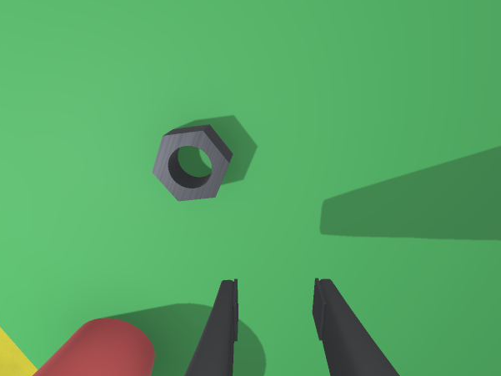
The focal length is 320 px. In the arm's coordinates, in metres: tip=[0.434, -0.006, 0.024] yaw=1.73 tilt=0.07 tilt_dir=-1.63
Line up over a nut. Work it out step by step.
Nut: at (177, 176)
Spot straight below the gripper: (274, 230)
Error right in the image ≈ -0.048 m
Error up in the image ≈ 0.035 m
Image right, in the arm's axes = (cos(yaw), sin(yaw)) = (cos(1.73), sin(1.73)) = (-0.159, 0.987)
Image up, in the arm's axes = (-sin(yaw), cos(yaw)) = (-0.987, -0.159)
Move = error right × image right + error up × image up = -0.048 × (-0.159, 0.987) + 0.035 × (-0.987, -0.159) = (-0.027, -0.053) m
Target = tip + move = (0.434, -0.006) + (-0.027, -0.053) = (0.407, -0.059) m
Length of the move = √((-0.027)² + (-0.053)²) = 0.059 m
Lined up before moving (within 0.02 m)? 0.059 ≥ 0.02, so no
